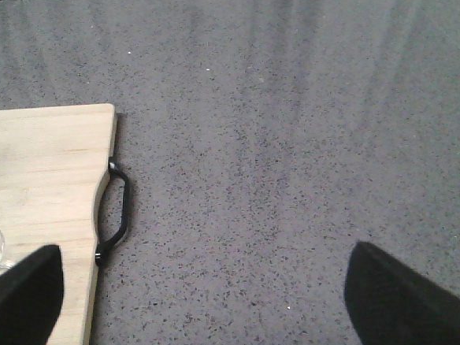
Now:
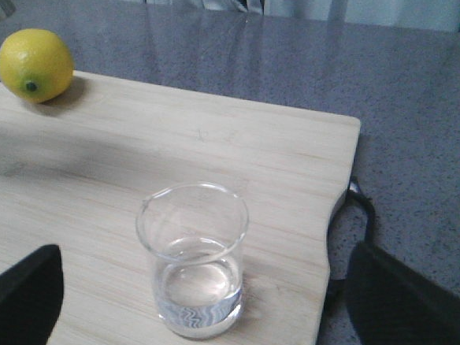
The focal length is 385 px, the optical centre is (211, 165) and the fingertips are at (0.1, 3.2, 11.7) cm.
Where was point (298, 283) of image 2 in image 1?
[74, 257]
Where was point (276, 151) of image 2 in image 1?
[48, 154]
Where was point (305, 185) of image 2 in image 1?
[74, 177]
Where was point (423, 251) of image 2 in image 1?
[165, 197]
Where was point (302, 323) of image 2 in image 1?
[79, 283]
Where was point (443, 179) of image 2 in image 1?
[178, 135]
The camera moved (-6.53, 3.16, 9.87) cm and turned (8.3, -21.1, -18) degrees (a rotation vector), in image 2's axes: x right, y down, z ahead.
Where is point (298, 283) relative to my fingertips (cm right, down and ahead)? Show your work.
Same point in image 1: (74, 257)
Lens distortion: small
With the camera's turn undone = (74, 257) rotated by (-8.3, 21.1, 18) degrees = (188, 285)
Parallax in x = 188 - 298 = -110 px
Pixels from centre = 188 - 211 = -23 px
Depth = (focal length * move right - pixels from centre * move ahead) / parallax = (385 * (-6.53) - (-23) * 9.87) / (-110) = (-2514.05 - (-227.01)) / (-110) = -2287.04 / (-110) = 20.8 cm
Right of the camera = (x - centre x) * depth / focal length = (298 - 211) * 20.8 / 385 = 4.7 cm
Down from the camera = (y - centre y) * depth / focal length = (283 - 165) * 20.8 / 385 = 6.4 cm
From the fingertips = (right, down, depth) - fingertips = (4.7, 6.4, 20.8) - (0.1, 3.2, 11.7) = (4.6, 3.2, 9.1) cm
Between the fingers? no
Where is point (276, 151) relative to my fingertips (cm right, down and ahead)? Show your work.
Same point in image 1: (48, 154)
Lens distortion: small
With the camera's turn undone = (48, 154) rotated by (-8.3, 21.1, 18) degrees = (199, 184)
Parallax in x = 199 - 276 = -77 px
Pixels from centre = 199 - 211 = -12 px
Depth = (focal length * move right - pixels from centre * move ahead) / parallax = (385 * (-6.53) - (-12) * 9.87) / (-77) = (-2514.05 - (-118.44)) / (-77) = -2395.61 / (-77) = 31.1 cm
Right of the camera = (x - centre x) * depth / focal length = (276 - 211) * 31.1 / 385 = 5.3 cm
Down from the camera = (y - centre y) * depth / focal length = (151 - 165) * 31.1 / 385 = -1.1 cm
From the fingertips = (right, down, depth) - fingertips = (5.3, -1.1, 31.1) - (0.1, 3.2, 11.7) = (5.2, -4.3, 19.4) cm
Between the fingers? no
